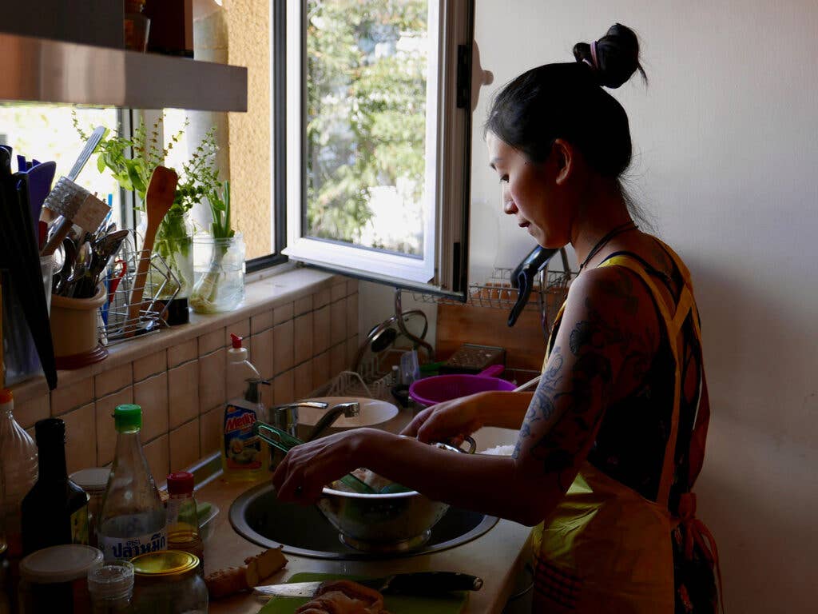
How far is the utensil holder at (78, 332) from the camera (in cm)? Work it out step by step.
Edge pixels: (103, 286), (59, 369)
True size ≈ 13.9 cm
Size in the image = √((103 - 59)² + (369 - 286)²) = 94 px
Focal length ≈ 880 px
Depth = focal length × true size / size in the image = 880 × 13.9 / 94 = 130.1 cm
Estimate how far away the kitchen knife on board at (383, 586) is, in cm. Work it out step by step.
Edge pixels: (257, 586), (482, 583)
True size ≈ 30.4 cm
Size in the image = √((482 - 257)² + (586 - 583)²) = 225 px
Depth = focal length × true size / size in the image = 880 × 30.4 / 225 = 118.9 cm
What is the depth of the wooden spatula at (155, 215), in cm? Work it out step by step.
Edge pixels: (173, 170), (127, 332)
True size ≈ 29.9 cm
Size in the image = √((173 - 127)² + (332 - 170)²) = 168 px
Depth = focal length × true size / size in the image = 880 × 29.9 / 168 = 156.6 cm
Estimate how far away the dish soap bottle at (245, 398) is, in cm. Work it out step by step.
Edge pixels: (240, 336), (240, 481)
True size ≈ 26.3 cm
Size in the image = 481 - 336 = 145 px
Depth = focal length × true size / size in the image = 880 × 26.3 / 145 = 159.6 cm
